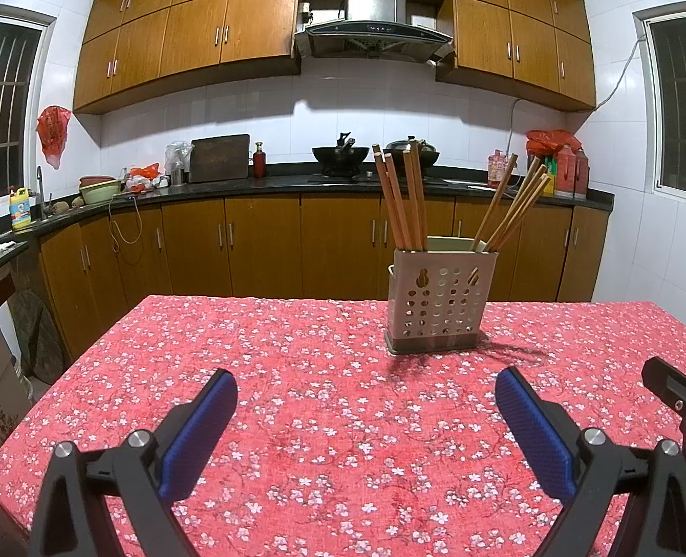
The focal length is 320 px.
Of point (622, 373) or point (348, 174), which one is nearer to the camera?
point (622, 373)

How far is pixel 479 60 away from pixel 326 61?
0.931 meters

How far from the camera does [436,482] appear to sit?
0.690 feet

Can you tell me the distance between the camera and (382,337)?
0.432 metres

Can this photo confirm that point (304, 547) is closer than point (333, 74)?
Yes

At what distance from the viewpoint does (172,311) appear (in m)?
0.486

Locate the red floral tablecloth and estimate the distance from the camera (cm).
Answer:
(318,412), 29.6 cm

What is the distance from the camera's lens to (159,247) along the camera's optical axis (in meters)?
1.447

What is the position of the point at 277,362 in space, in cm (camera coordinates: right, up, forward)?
(-8.3, -10.3, 37.6)

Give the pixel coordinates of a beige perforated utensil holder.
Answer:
(441, 303)

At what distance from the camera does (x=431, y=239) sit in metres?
0.397

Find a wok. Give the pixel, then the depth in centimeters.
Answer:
(341, 156), 150.4 centimeters

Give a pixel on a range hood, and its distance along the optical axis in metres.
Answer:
(374, 28), 1.218 metres

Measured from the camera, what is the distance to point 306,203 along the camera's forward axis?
1.409m

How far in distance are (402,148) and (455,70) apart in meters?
0.603

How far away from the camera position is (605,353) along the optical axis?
1.157 feet

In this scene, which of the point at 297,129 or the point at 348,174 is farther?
the point at 297,129

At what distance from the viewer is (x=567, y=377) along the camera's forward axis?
318 mm

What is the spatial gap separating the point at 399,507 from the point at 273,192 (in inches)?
53.99

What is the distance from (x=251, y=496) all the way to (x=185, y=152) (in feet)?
6.651

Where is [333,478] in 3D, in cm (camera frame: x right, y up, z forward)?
(-1.1, -16.3, 22.0)
